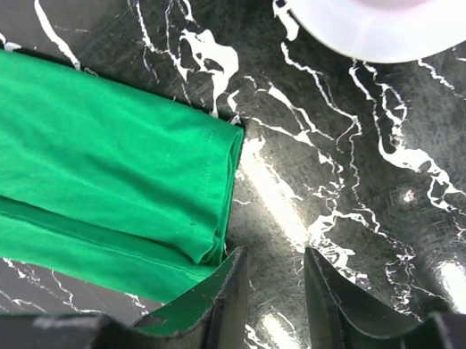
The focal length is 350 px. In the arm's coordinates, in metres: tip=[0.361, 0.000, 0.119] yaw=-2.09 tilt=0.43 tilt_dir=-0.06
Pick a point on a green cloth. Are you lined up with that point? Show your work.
Green cloth: pixel (112, 180)
Where the gripper would land: (308, 165)
Error right in the picture ≈ -0.151 m
Error up in the picture ≈ -0.018 m
Picture right, in the arm's axes = (cos(yaw), sin(yaw)) = (cos(-2.09), sin(-2.09)) = (-0.496, -0.868)
Picture up, in the arm's axes = (-sin(yaw), cos(yaw)) = (0.868, -0.496)
Move = error right · picture right + error up · picture up = -0.151 · (-0.496, -0.868) + (-0.018) · (0.868, -0.496) = (0.059, 0.140) m
Target = tip + move = (0.361, 0.000) + (0.059, 0.140) = (0.420, 0.140) m
Distance to move = √(0.059² + 0.140²) = 0.152 m
Lined up (within 0.02 m)? 0.152 ≥ 0.02, so no
